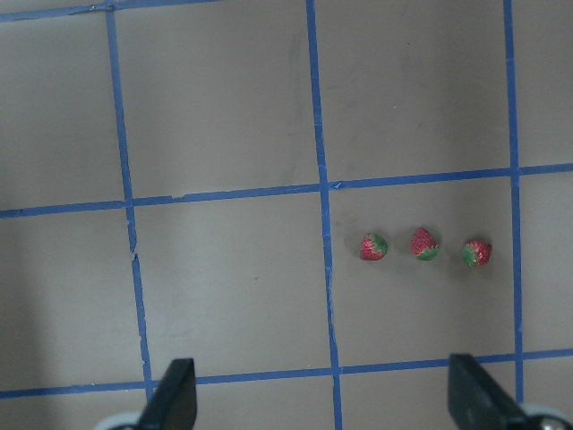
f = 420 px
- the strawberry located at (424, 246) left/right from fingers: Right by 14.7 centimetres
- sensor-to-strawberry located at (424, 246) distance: 49.2 centimetres
